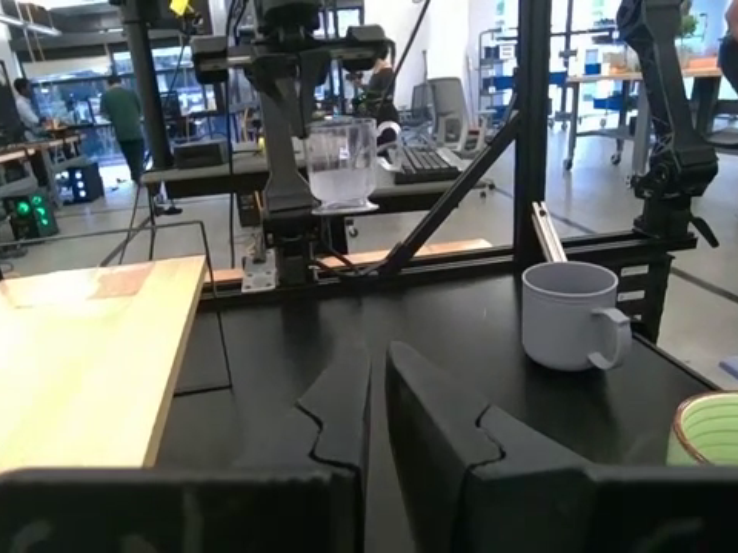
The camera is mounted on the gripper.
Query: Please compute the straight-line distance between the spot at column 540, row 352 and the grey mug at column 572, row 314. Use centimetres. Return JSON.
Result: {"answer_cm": 5.7}
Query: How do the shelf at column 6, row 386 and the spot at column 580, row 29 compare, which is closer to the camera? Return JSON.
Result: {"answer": "shelf at column 6, row 386"}
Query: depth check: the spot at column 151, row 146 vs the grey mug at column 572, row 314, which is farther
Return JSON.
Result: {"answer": "spot at column 151, row 146"}
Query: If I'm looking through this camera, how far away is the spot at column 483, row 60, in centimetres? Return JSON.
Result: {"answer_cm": 447.7}
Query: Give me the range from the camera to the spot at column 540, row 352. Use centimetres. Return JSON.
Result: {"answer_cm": 51.0}
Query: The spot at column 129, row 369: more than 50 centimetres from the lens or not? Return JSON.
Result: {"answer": false}
